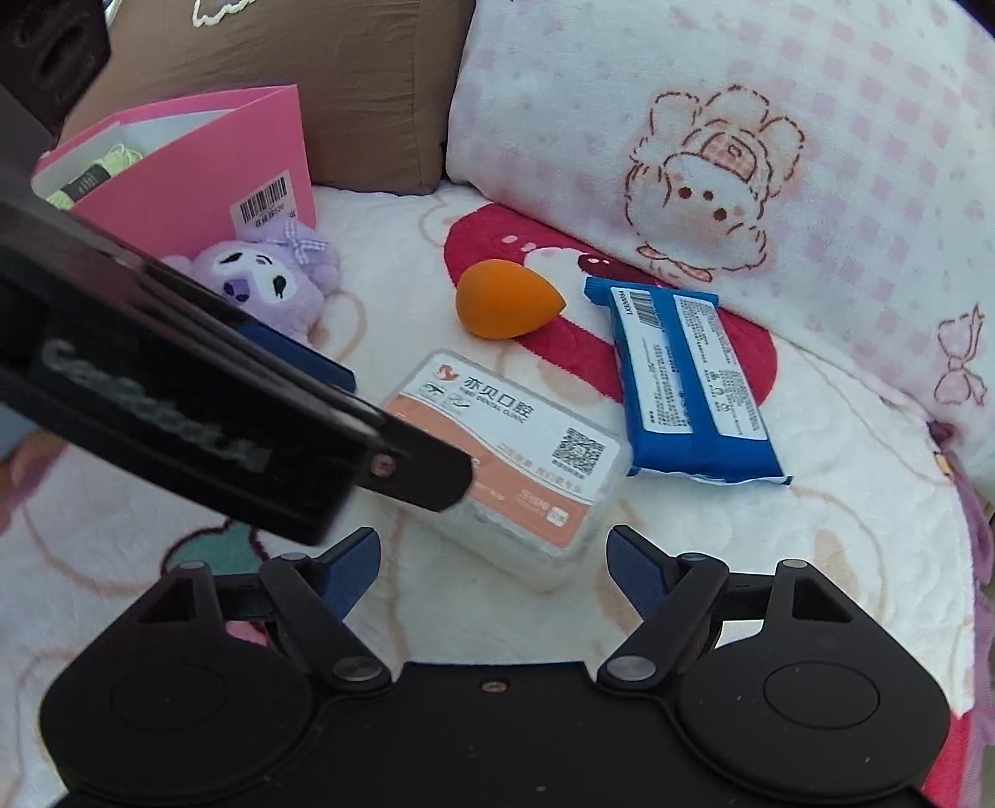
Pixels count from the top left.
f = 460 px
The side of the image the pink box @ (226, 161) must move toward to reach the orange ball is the right.
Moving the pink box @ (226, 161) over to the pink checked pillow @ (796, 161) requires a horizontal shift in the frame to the right.
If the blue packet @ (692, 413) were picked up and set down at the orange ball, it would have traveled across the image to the left.
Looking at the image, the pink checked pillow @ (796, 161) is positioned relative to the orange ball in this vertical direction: up.
